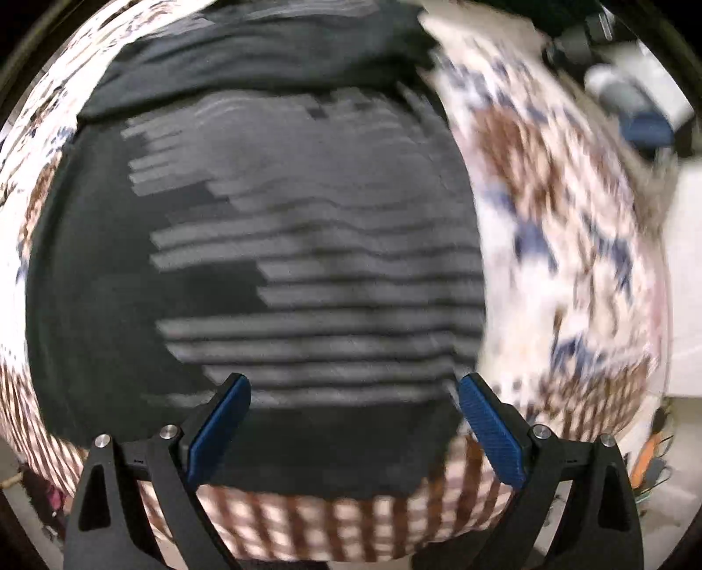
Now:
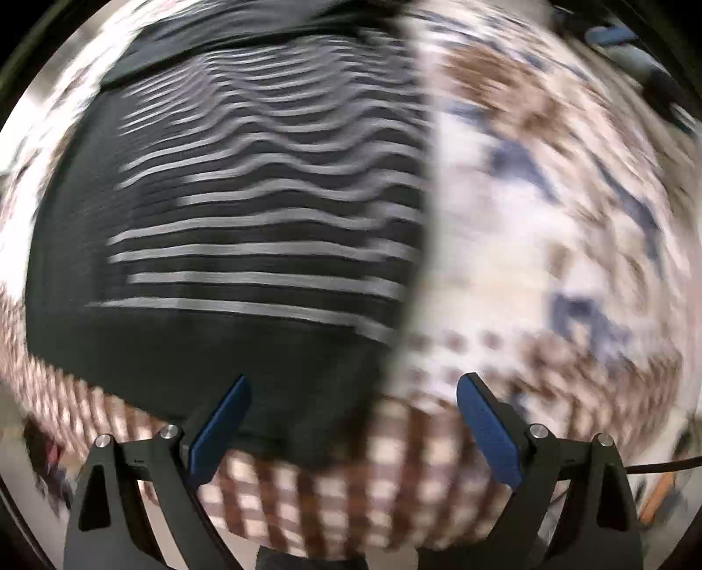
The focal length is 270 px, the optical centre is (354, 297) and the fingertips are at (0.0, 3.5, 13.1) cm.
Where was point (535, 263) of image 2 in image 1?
[542, 324]
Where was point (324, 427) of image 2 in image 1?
[417, 467]
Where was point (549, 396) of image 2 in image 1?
[551, 411]
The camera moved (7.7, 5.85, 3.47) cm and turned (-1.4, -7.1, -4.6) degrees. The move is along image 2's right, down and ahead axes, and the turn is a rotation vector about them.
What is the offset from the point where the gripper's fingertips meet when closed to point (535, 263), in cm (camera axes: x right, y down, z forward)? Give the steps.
In image 1: (542, 324)
Lens distortion: too large to triangulate
Depth ≈ 15.1 cm
Right of the camera ≈ 12.3 cm
Down from the camera ≈ -2.3 cm
From the fingertips = (right, down, depth) − fingertips = (12.3, -2.3, 15.1) − (0.0, 3.5, 13.1) = (12.3, -5.8, 2.0) cm
Is that point where the fingertips would close? no
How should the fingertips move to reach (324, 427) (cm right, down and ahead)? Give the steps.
In image 1: (417, 467)
Lens distortion: too large to triangulate
Depth ≈ 14.3 cm
Right of the camera ≈ -1.7 cm
Down from the camera ≈ 7.6 cm
From the fingertips = (right, down, depth) − fingertips = (-1.7, 7.6, 14.3) − (0.0, 3.5, 13.1) = (-1.7, 4.1, 1.2) cm
Is that point where the fingertips would close? no
